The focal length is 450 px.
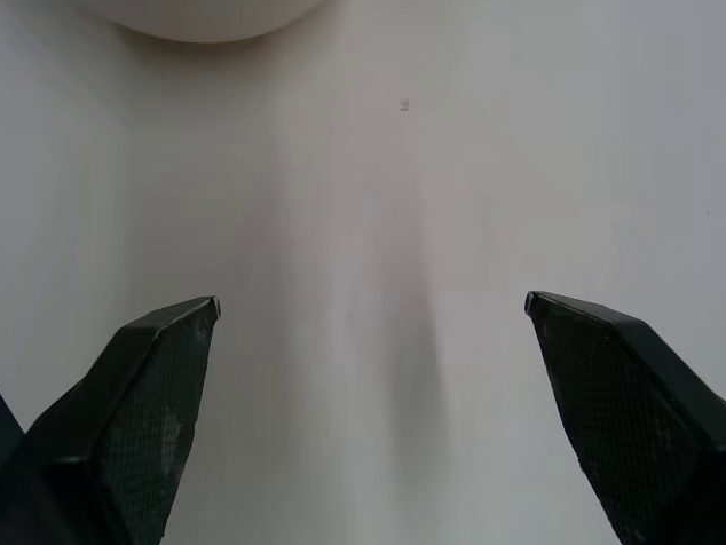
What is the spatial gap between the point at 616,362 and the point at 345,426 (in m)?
0.09

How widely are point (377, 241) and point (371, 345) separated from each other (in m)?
0.04

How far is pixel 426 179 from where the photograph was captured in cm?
16.0

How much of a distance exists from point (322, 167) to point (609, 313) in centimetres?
10.8

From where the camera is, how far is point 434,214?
6.22 inches

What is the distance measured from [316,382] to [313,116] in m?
0.09

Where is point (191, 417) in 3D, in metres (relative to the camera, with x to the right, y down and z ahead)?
(-0.031, 0.026, 0.081)

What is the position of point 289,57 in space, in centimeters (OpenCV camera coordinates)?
(-2.7, -7.9, 16.3)

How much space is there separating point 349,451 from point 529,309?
0.244 feet

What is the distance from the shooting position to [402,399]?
14.7 centimetres

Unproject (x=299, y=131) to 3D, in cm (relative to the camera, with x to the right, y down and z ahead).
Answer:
(-2.3, -5.1, 16.0)

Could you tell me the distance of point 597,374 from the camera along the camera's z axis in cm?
7.5

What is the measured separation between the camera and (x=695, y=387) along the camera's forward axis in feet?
0.20

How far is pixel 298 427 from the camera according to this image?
140 mm

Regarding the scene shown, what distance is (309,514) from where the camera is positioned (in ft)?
0.44

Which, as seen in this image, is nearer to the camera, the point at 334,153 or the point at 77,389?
the point at 77,389

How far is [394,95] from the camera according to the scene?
6.53 inches

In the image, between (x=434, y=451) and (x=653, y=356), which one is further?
(x=434, y=451)

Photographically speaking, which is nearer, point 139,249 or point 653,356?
point 653,356

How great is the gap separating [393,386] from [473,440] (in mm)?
31

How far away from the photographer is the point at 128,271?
13.9 cm
